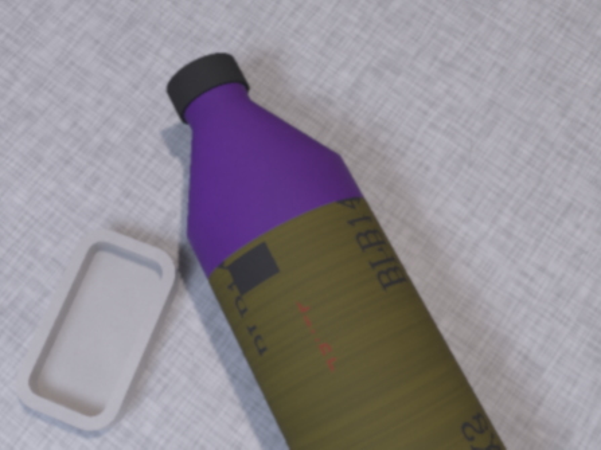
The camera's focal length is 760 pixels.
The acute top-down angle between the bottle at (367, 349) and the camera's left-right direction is 63 degrees.
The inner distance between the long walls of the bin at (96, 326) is 31 millimeters.
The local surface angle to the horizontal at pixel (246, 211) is 20 degrees.
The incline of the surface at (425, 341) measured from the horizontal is 42 degrees.
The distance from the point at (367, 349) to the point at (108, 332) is 112 millimeters.
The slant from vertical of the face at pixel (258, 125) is 56 degrees.
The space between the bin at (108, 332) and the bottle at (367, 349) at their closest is 12 millimeters.
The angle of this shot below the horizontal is 75 degrees.
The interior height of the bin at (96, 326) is 11 millimeters.
